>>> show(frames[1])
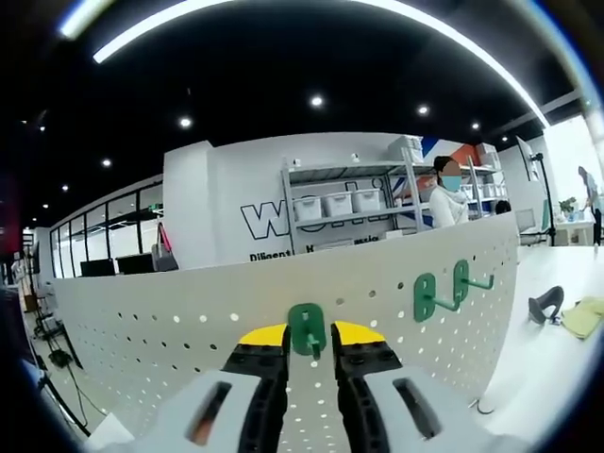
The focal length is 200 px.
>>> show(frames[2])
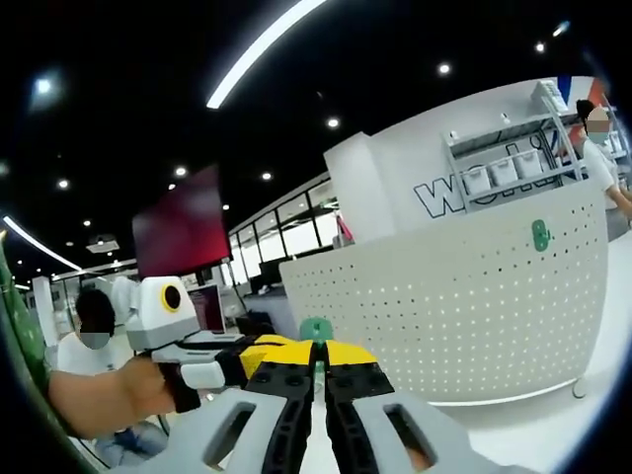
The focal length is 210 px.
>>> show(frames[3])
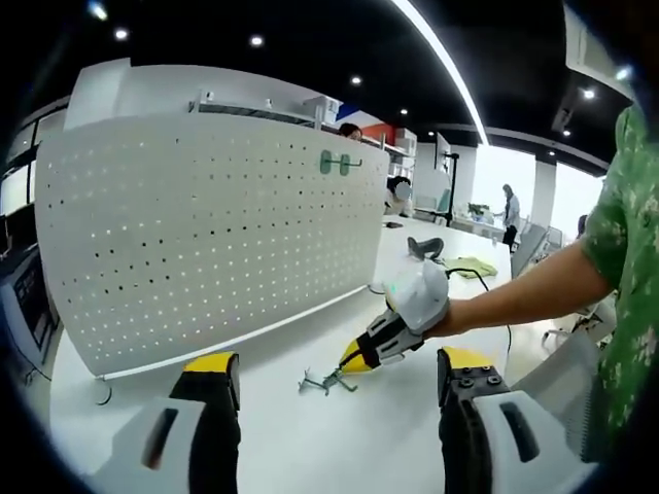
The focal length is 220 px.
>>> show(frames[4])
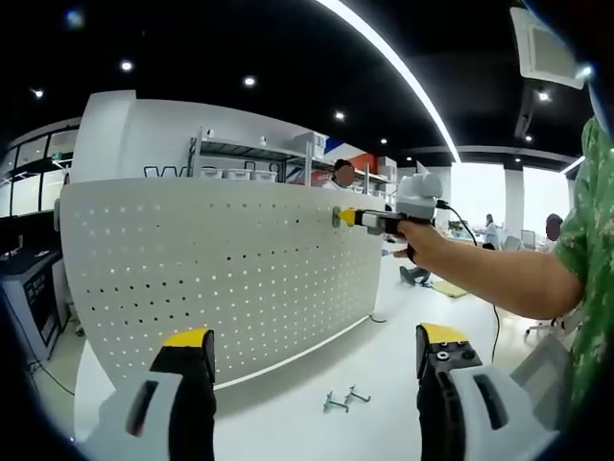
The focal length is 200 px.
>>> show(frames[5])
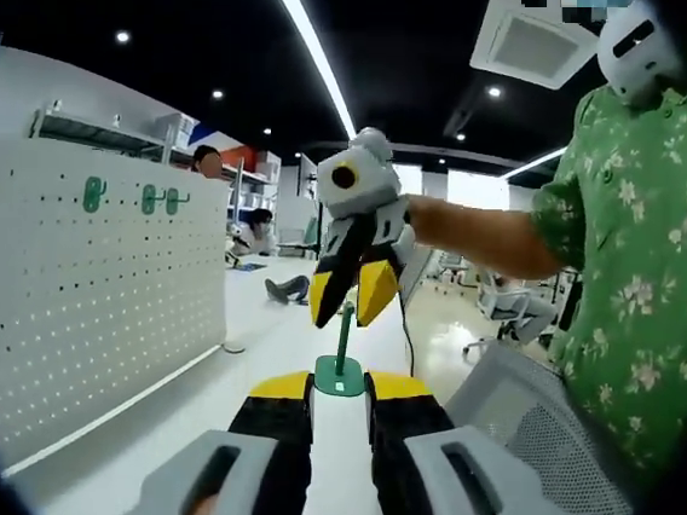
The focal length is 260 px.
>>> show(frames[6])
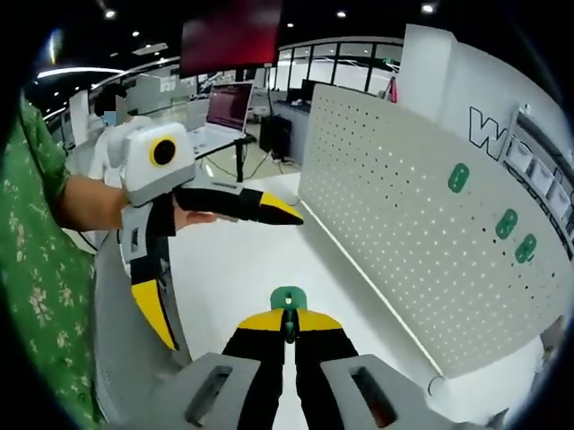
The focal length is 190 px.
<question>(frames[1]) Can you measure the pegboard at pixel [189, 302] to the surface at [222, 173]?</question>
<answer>275 cm</answer>
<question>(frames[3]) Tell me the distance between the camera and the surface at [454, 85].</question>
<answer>235 cm</answer>
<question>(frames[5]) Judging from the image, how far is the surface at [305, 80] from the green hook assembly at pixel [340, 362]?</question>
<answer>355 cm</answer>
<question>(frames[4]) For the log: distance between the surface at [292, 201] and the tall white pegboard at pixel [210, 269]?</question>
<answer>18 cm</answer>
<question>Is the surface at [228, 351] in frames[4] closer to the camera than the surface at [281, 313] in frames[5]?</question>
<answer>yes</answer>
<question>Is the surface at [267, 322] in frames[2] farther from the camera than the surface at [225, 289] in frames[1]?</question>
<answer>yes</answer>
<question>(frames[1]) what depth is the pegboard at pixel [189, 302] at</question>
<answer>12 cm</answer>
